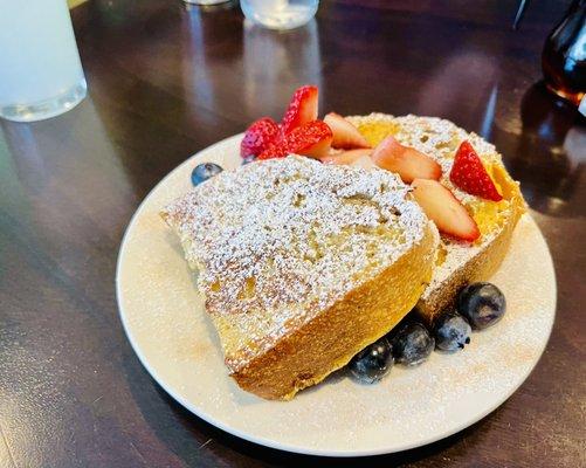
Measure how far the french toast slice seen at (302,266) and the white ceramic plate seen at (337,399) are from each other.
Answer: The actual distance between the french toast slice seen at (302,266) and the white ceramic plate seen at (337,399) is close to 5.7cm.
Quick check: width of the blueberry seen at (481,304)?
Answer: A grasp on the blueberry seen at (481,304) requires a jaw opening of about 2.0cm.
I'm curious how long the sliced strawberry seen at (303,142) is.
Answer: The maximum extent of the sliced strawberry seen at (303,142) is roughly 3.7cm.
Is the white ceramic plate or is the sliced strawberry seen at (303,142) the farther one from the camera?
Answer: When the white ceramic plate and the sliced strawberry seen at (303,142) are compared by camera distance, the farther is the sliced strawberry.
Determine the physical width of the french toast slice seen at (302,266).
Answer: A grasp on the french toast slice seen at (302,266) requires a jaw opening of about 10.3cm.
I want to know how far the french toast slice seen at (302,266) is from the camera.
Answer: Measured from the camera, the french toast slice seen at (302,266) is 41.4cm away.
